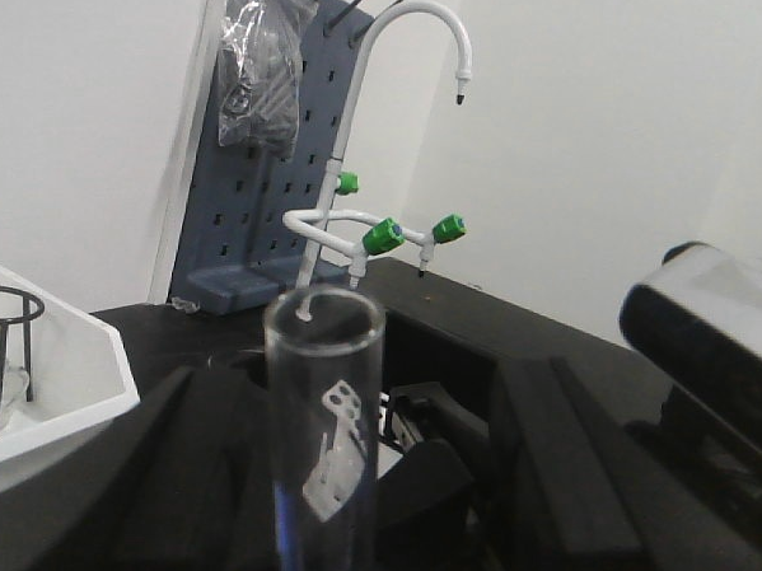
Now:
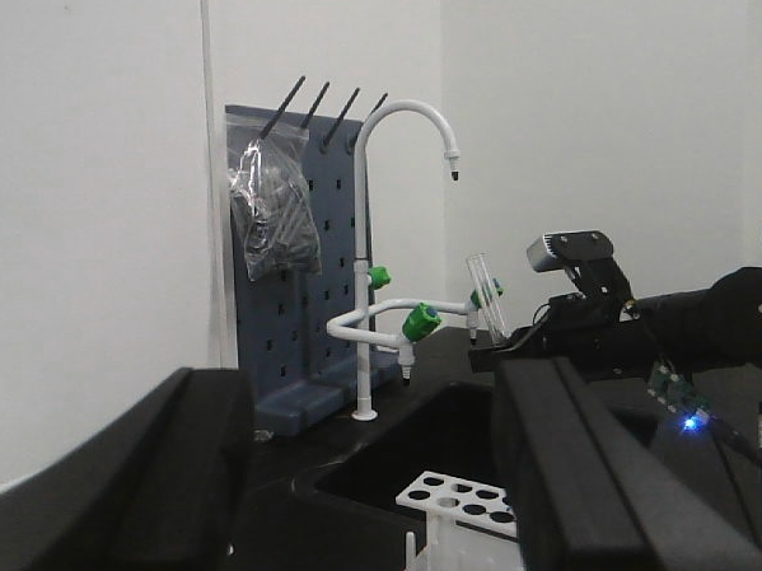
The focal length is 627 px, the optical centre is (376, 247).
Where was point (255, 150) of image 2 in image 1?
[258, 6]
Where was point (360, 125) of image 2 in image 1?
[371, 19]
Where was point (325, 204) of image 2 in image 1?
[312, 92]
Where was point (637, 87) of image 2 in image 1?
[650, 73]
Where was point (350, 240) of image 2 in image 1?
[326, 139]
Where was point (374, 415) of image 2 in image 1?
[309, 317]
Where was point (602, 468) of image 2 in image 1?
on the gripper
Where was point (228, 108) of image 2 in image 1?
out of view
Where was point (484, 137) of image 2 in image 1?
[484, 79]
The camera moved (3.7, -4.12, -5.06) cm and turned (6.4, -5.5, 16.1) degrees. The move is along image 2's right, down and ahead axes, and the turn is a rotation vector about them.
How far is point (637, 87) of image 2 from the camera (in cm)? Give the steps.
Same point in image 1: (650, 73)
Lens distortion: small
Without the rotation = (650, 73) rotated by (-6.4, 5.5, -16.1) degrees = (663, 62)
Disparity in x = 663 - 637 = 26 px
Pixels from centre = 663 - 376 = 287 px
Depth = (focal length · move right - pixels from centre · move ahead) / disparity = (627 · 3.7 - 287 · (-5.06)) / 26 = (2319.9 - (-1452.22)) / 26 = 3772.12 / 26 = 145.1 cm
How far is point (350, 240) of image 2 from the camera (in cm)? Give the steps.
Same point in image 1: (326, 139)
Lens distortion: small
Without the rotation = (326, 139) rotated by (-6.4, 5.5, -16.1) degrees = (368, 219)
Disparity in y = 219 - 240 = -21 px
Pixels from centre = 219 - 247 = -28 px
Depth = (focal length · move down - pixels from centre · move ahead) / disparity = (627 · (-4.12) - (-28) · (-5.06)) / (-21) = (-2583.24 - 141.68) / (-21) = -2724.92 / (-21) = 129.8 cm
